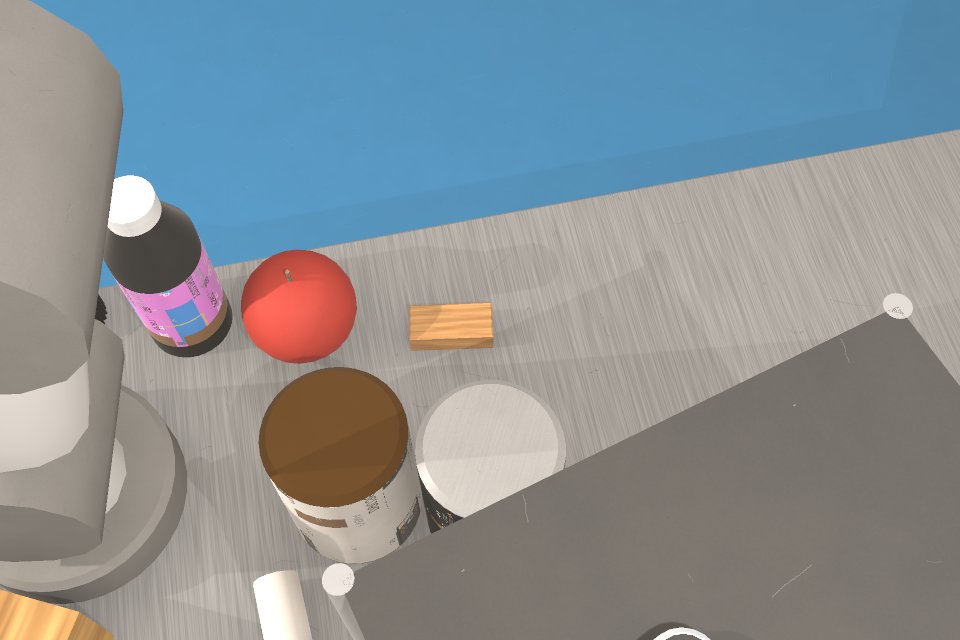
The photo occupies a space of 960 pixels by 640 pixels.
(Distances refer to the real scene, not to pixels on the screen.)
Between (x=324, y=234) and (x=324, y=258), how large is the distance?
37.99 inches

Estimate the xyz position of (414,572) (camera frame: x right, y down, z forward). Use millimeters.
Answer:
(-18, 71, 312)

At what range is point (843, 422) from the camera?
330 millimetres

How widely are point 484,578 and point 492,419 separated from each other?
23.6cm

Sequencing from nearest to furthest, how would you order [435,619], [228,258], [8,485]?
1. [435,619]
2. [8,485]
3. [228,258]

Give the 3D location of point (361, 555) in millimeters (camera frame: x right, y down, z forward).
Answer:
(-65, 129, 607)

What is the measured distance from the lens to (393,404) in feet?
1.80

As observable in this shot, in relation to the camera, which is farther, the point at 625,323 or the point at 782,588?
the point at 625,323

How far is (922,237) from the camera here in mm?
717

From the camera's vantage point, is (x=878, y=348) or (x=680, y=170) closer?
(x=878, y=348)

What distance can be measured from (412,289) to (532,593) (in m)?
0.41

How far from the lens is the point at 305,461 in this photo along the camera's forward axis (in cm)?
53.7

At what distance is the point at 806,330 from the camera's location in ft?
2.25

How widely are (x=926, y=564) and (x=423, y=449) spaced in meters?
0.28

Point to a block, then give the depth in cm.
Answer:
(451, 326), 67.4 cm

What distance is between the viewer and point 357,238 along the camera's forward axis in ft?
5.26

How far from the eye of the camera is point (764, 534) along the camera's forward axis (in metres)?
0.32

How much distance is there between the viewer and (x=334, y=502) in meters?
0.53
